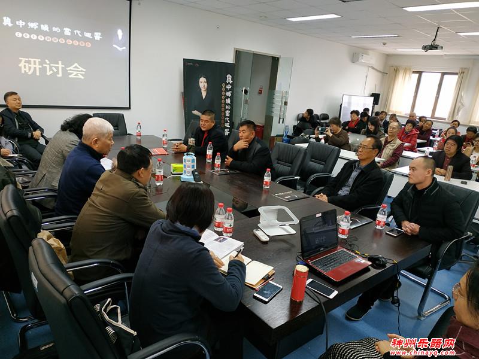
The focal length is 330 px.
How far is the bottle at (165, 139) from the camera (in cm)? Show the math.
Opposite edges: (164, 129), (165, 147)
Actual size ≈ 24.5 cm
Size in the image = √((165 − 164)² + (147 − 129)²) = 18 px
Distance from the camera = focal length × actual size ÷ size in the image = 330 × 24.5 ÷ 18 = 449.2 cm
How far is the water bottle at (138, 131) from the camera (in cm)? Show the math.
Opposite edges: (138, 122), (138, 138)
Actual size ≈ 26.0 cm
Size in the image = 138 − 122 = 16 px
Distance from the camera = focal length × actual size ÷ size in the image = 330 × 26.0 ÷ 16 = 536.2 cm
